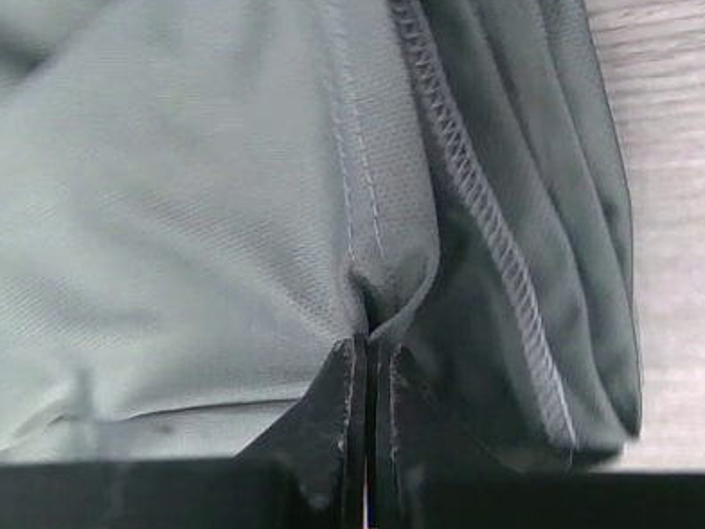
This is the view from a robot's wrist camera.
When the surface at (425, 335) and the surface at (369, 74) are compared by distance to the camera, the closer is the surface at (369, 74).
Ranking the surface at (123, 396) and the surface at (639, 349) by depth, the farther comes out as the surface at (123, 396).
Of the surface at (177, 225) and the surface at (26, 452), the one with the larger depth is the surface at (26, 452).
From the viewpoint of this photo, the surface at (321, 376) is 0.118 m away.
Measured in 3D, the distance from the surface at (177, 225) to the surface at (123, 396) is 0.056 m.
